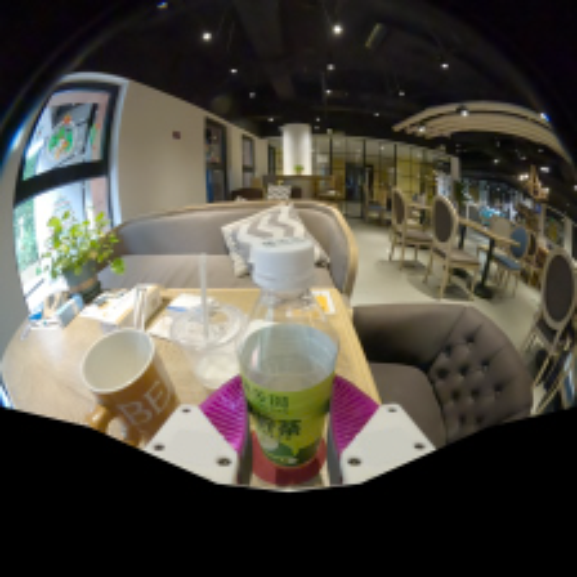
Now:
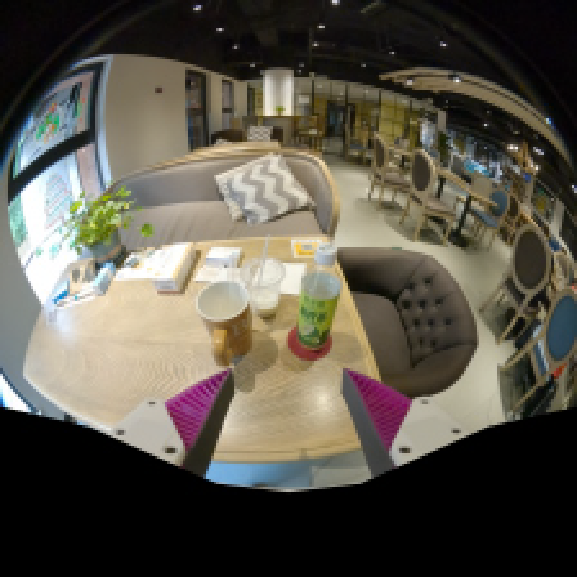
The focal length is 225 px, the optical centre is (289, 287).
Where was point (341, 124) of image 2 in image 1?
[360, 186]
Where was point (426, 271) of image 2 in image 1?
[467, 326]
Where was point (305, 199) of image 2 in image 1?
[318, 254]
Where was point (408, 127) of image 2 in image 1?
[424, 182]
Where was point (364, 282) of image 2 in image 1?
[387, 348]
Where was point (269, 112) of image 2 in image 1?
[288, 171]
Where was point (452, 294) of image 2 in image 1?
[501, 351]
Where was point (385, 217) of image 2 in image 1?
[407, 277]
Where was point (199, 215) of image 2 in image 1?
[200, 267]
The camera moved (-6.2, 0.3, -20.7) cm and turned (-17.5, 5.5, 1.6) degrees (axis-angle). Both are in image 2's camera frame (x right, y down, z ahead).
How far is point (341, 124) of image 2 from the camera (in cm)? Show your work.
In image 1: (360, 186)
Lens distortion: too large to triangulate
Estimated depth ≈ 478.2 cm
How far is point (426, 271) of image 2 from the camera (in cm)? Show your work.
In image 1: (467, 326)
Lens distortion: too large to triangulate
Estimated depth ≈ 73.6 cm
